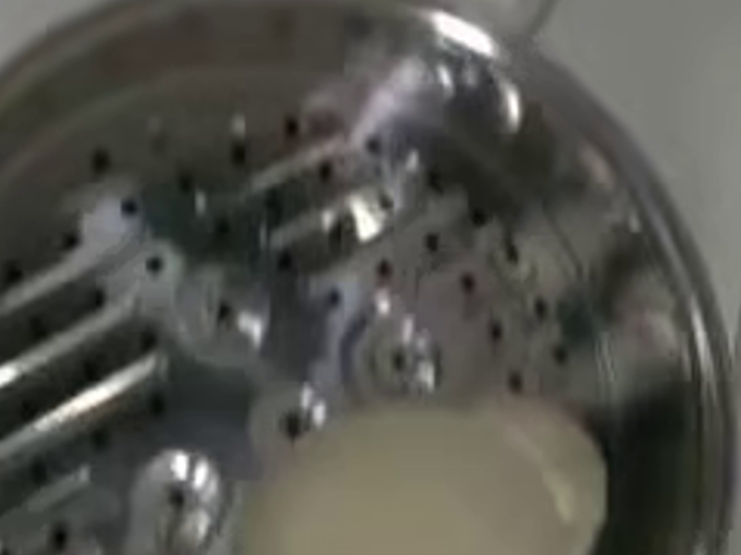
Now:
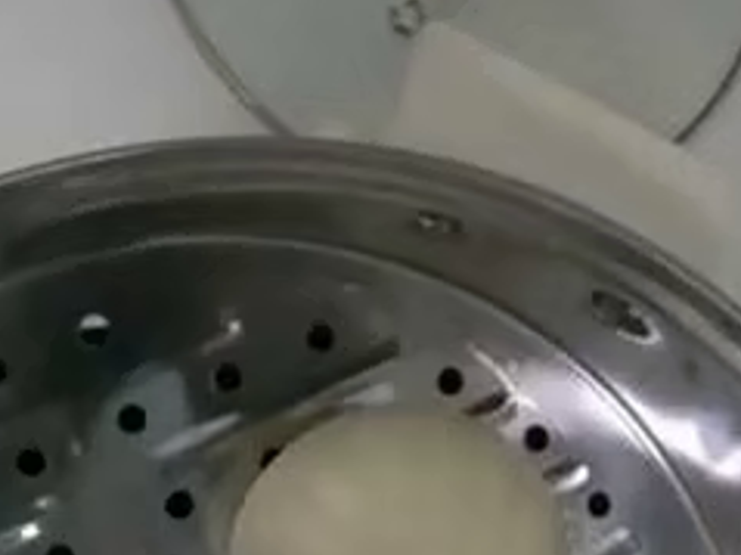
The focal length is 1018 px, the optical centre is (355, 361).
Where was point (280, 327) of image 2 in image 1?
[266, 119]
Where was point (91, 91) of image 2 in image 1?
hidden
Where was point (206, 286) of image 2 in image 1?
[218, 99]
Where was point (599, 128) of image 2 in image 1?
out of view
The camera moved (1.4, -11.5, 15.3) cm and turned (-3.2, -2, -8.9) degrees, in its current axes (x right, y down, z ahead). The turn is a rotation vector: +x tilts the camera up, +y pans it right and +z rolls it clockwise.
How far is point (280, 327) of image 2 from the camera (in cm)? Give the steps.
Match in image 1: (266, 119)
Lens distortion: small
Without the rotation = (266, 119) rotated by (3.2, 2, 8.9) degrees = (344, 50)
Disparity in y = 50 - 327 = -277 px
Pixels from centre = 50 - 361 = -311 px
Depth = (focal length * move down - pixels from centre * move ahead) / disparity = (1018 * (-11.5) - (-311) * 15.3) / (-277) = (-11707 - (-4758.3)) / (-277) = -6948.7 / (-277) = 25.1 cm
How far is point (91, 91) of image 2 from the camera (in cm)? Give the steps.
Match in image 1: hidden, so can't triangulate
Depth by eye: about 38.2 cm
